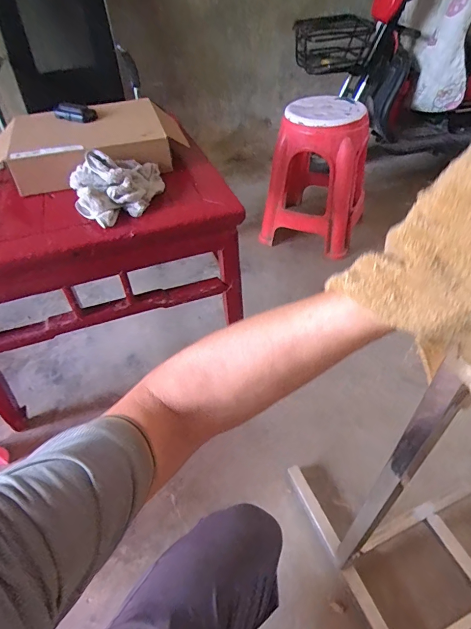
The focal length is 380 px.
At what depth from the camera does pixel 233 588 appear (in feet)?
1.672

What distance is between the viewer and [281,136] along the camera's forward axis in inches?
55.31

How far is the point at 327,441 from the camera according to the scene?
0.971 m

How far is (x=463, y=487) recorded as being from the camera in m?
0.838

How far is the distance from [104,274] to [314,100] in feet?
3.540

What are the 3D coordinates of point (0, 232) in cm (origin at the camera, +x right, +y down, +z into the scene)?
(-47.9, -16.8, 77.4)

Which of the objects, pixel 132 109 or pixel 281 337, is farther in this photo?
pixel 132 109

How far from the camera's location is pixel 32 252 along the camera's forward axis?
699 millimetres

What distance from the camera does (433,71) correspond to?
168.6 centimetres

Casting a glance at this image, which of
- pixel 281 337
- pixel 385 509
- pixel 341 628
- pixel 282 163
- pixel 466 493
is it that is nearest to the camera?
pixel 281 337

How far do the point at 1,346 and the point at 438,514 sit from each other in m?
0.989

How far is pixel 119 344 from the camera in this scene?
1.271 m

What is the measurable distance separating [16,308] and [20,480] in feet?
4.019

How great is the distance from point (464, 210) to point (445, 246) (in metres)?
0.022

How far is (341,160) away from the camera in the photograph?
4.539ft

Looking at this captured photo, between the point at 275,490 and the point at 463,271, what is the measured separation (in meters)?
0.826

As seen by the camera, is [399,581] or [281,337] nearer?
[281,337]

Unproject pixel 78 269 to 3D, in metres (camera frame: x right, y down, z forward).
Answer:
(-0.326, -0.094, 0.789)

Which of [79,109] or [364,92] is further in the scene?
[364,92]

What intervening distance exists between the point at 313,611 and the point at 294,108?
1.508 meters

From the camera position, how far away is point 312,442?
38.00 inches

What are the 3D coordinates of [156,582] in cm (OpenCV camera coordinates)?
(-11.0, 37.0, 52.5)

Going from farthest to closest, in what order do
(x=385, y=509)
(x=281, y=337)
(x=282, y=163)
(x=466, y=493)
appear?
(x=282, y=163) → (x=466, y=493) → (x=385, y=509) → (x=281, y=337)
